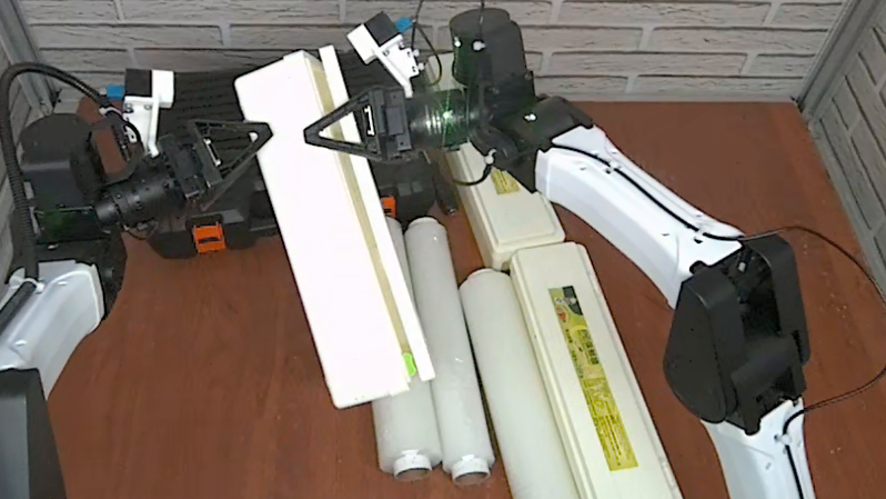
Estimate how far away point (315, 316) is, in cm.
77.0
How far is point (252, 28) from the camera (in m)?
1.181
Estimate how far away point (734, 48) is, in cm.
120.7
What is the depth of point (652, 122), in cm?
121.5
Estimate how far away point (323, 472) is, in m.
0.877
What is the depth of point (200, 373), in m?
0.953
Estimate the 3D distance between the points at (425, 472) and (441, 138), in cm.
35.2
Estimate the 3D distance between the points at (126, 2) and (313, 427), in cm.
65.0
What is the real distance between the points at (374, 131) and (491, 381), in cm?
34.2
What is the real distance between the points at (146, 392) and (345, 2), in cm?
59.0
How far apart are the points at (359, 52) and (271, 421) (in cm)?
43.0
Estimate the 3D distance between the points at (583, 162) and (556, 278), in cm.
29.7
